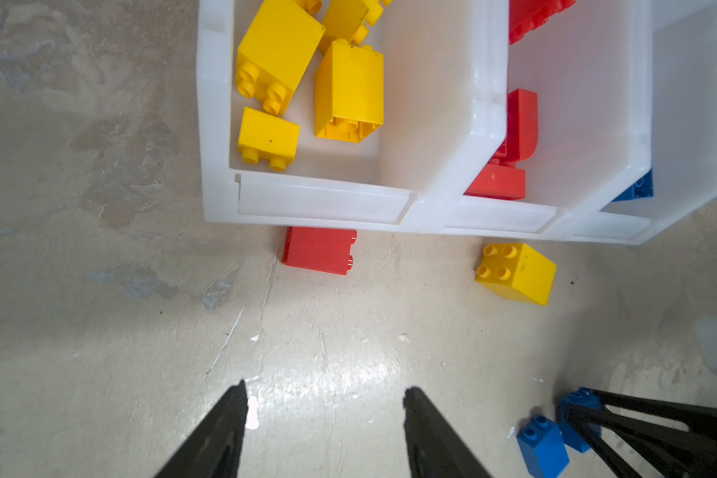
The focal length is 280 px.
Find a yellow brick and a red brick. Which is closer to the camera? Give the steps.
Yellow brick: at (517, 272), depth ≈ 19.5 cm
Red brick: at (317, 250), depth ≈ 16.4 cm
Comparison: 16.4 < 19.5
Closer: red brick
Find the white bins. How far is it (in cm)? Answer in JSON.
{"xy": [321, 202], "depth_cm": 13.9}
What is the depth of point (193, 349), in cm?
15.6
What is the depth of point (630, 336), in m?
0.288
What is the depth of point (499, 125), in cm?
12.7
